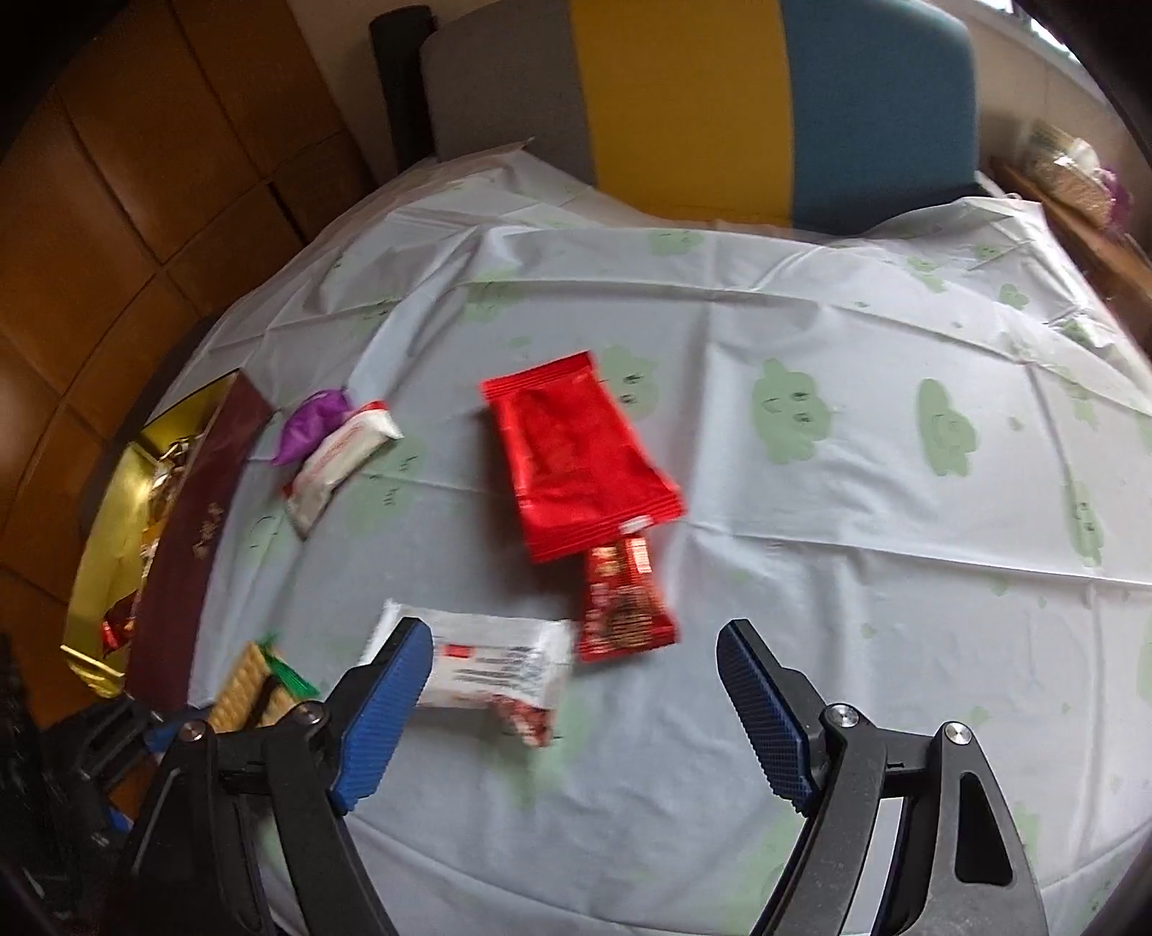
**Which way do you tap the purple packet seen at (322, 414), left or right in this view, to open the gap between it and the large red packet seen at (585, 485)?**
left

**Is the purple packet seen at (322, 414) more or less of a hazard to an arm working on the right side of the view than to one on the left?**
less

